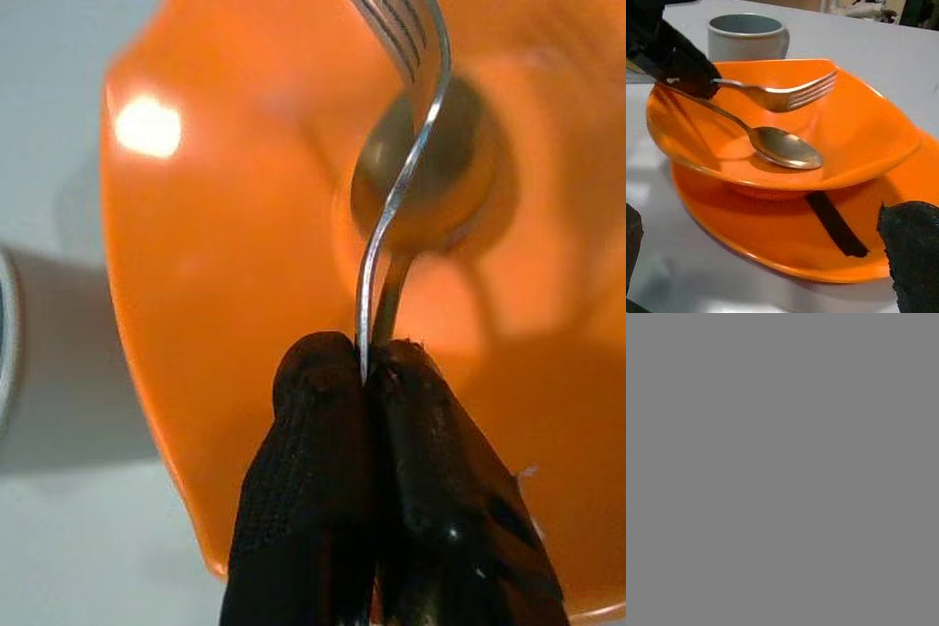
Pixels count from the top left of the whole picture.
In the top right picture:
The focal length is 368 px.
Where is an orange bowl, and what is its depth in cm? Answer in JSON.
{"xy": [864, 132], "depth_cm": 27.5}
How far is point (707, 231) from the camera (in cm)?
24.6
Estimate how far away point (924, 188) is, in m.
0.263
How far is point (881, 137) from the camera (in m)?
0.258
